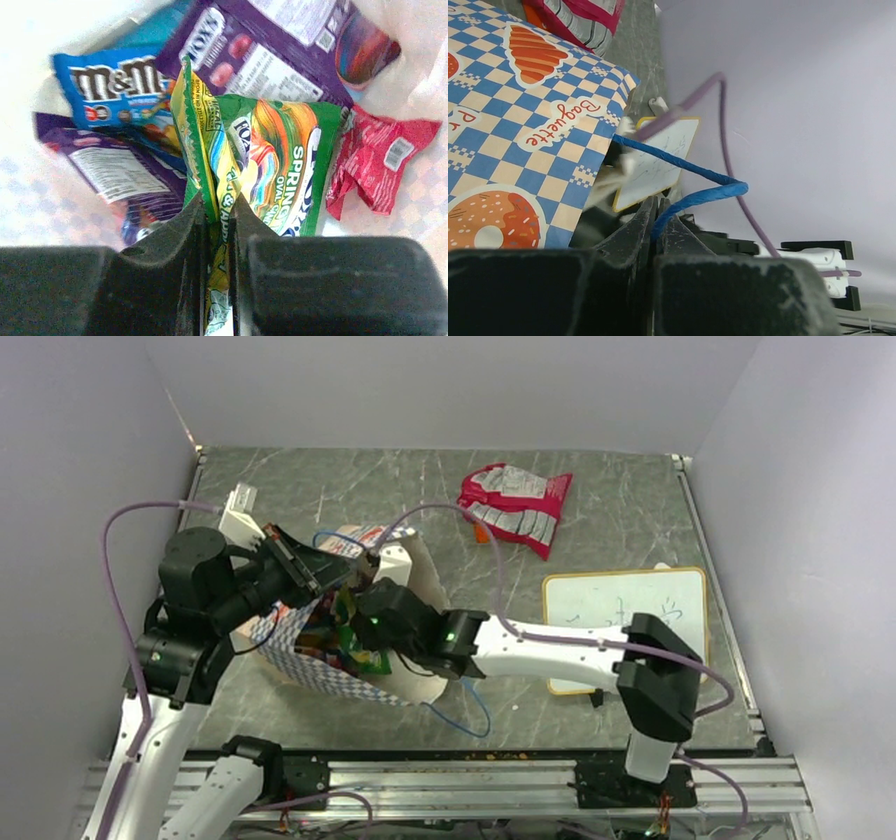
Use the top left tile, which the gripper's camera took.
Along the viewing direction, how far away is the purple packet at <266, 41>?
197 millimeters
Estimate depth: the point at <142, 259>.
69 millimeters
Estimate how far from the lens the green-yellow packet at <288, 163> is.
171 millimeters
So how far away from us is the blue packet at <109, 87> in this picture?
220 millimeters
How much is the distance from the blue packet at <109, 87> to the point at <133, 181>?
73 millimeters
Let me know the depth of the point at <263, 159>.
155 millimeters
